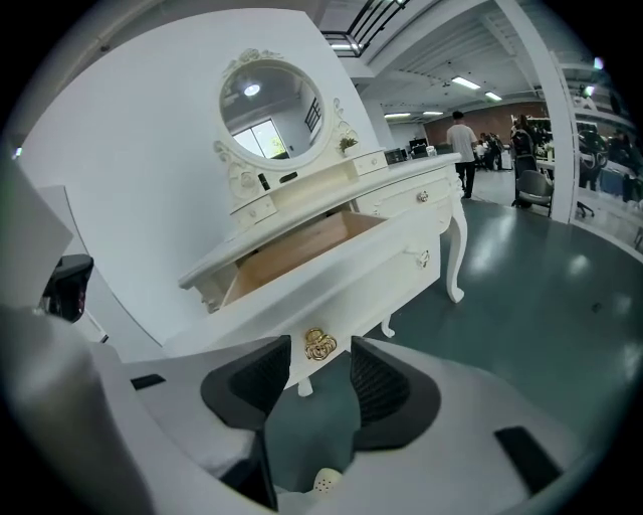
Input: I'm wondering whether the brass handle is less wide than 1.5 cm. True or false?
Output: false
